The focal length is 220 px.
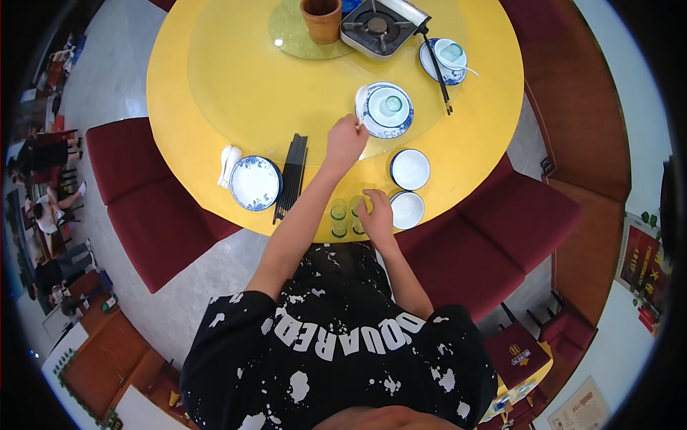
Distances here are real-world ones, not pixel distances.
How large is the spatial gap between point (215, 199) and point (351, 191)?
1.509 ft

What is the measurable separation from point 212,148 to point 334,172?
0.479m

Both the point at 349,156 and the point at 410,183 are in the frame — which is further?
the point at 410,183

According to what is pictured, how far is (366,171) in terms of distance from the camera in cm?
63.2

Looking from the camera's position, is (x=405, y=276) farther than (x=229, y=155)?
No

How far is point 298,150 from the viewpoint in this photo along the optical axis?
619mm

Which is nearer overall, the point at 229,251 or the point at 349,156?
the point at 349,156

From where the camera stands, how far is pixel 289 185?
64.2cm

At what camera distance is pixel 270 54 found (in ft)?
1.753

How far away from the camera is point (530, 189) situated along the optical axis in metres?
0.762

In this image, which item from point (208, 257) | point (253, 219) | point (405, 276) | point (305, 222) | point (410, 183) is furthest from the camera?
point (208, 257)

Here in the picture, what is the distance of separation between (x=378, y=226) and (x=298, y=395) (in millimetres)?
387

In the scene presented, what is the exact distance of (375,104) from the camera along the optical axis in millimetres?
535

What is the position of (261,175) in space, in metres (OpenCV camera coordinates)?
(-0.233, -0.108, 0.610)

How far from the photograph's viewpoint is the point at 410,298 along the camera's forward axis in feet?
1.474

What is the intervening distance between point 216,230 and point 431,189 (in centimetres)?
90.9

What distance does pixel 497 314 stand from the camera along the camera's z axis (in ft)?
5.773

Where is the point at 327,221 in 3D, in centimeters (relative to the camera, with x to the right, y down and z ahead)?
(-4.4, 2.6, 68.5)

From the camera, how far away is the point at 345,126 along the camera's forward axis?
0.426m

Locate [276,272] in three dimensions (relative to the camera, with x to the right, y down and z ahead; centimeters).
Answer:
(-11.2, 10.3, 36.2)

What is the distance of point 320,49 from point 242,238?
4.693 feet

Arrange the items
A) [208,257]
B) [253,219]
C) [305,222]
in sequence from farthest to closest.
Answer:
[208,257] > [253,219] > [305,222]

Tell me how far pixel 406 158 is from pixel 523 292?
233.8cm
